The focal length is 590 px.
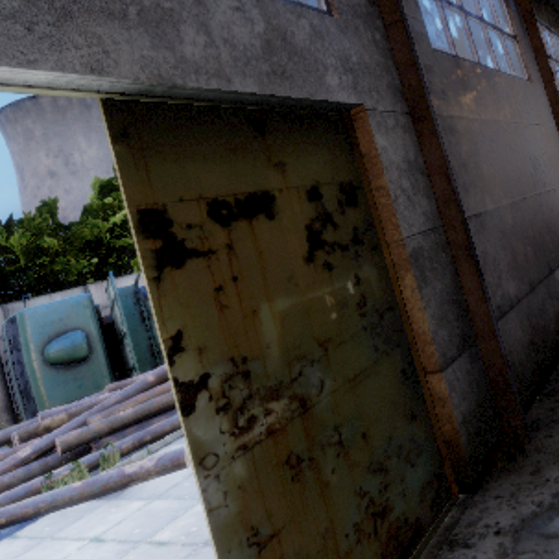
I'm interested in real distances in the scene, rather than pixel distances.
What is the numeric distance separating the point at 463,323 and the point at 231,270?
3256mm

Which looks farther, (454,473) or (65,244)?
(65,244)

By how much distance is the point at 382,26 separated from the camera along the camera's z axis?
6343 millimetres

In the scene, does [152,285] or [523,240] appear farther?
[523,240]

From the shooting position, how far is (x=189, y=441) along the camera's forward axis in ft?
12.0

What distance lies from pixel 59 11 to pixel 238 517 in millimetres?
3071

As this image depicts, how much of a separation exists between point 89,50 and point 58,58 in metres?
0.21

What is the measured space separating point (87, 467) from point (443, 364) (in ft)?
25.5

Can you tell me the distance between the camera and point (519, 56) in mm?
11672

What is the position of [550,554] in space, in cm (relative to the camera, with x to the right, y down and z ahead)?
(204, 201, 450)

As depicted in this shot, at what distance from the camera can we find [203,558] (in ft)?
22.1

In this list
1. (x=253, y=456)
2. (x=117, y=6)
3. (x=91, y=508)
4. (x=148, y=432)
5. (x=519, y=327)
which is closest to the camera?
(x=117, y=6)

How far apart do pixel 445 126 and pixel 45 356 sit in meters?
13.0

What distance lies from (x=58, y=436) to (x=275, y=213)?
32.3 ft

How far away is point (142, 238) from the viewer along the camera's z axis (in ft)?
11.9

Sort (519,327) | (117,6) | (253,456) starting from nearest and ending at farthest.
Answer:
(117,6), (253,456), (519,327)

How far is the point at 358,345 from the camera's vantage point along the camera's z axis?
513cm

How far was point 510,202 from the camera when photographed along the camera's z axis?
8563mm

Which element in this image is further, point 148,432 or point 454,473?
point 148,432

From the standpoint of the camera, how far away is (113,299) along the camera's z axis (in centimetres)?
1768

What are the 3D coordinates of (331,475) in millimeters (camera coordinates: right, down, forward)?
(411, 1389, 4545)

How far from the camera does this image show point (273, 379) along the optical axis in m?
4.27

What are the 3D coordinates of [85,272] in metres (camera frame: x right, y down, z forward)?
(-7.33, -0.50, 24.31)
